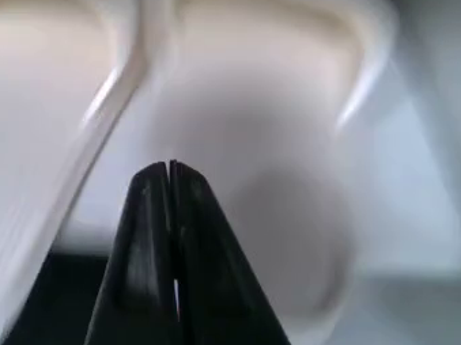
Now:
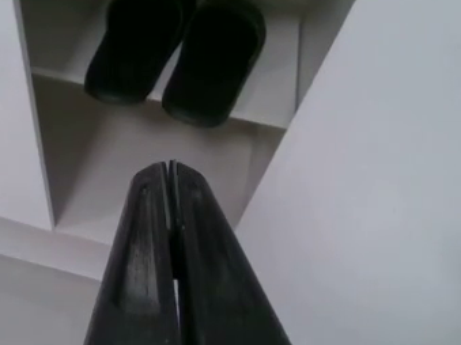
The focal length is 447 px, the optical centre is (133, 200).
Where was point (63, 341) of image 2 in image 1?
out of view
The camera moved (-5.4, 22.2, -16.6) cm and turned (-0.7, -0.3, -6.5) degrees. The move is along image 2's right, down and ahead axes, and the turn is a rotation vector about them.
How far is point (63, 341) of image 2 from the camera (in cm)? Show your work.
Same point in image 1: out of view, so can't triangulate
Depth by eye ≈ 75.0 cm
